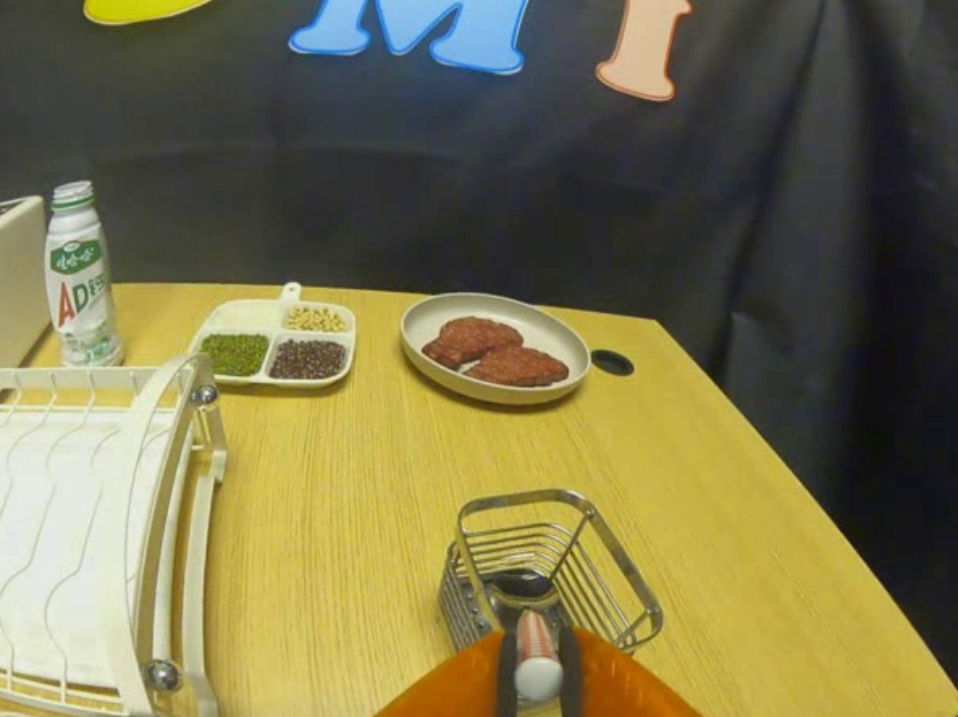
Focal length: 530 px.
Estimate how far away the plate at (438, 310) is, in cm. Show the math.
True span: about 21.5 cm
Edge pixels: (400, 325), (585, 372)
Span in the image = sqrt((585 - 400)^2 + (372 - 325)^2) = 191 px
Distance = focal length * true span / span in the image = 530 * 21.5 / 191 = 59.7 cm
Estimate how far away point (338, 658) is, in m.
0.256
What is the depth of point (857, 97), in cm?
67.0
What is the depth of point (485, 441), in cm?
46.4
